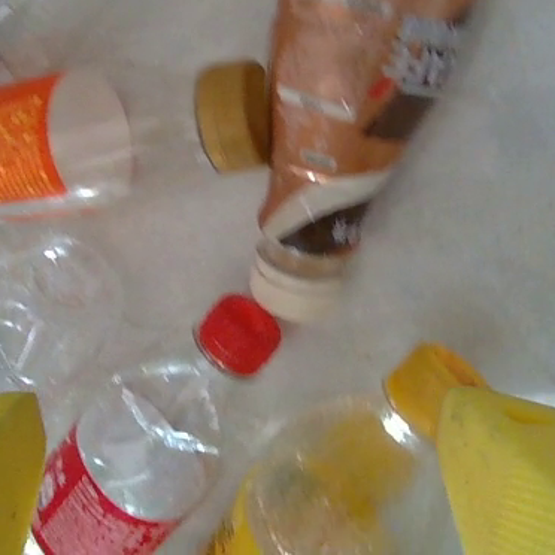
Turning the picture 90 degrees anticlockwise into portrait, which half would hold the dented brown bottle located at (369, 33), the bottom or top? Answer: top
A puck slides from the dented brown bottle located at (369, 33) horizontally toward the left border of the image. Will it go over the image's central vertical line? Answer: yes
